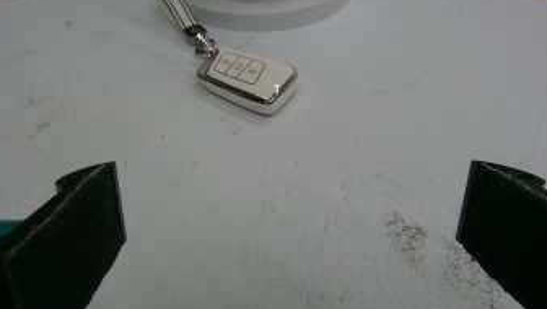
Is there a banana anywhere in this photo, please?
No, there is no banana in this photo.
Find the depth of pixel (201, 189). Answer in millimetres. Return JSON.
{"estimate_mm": 183}
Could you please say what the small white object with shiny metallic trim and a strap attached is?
A car key fob
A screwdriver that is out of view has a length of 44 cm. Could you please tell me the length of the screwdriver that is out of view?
44 cm
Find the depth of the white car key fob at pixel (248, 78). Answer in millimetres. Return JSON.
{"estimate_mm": 222}
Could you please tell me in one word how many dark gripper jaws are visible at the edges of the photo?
Two
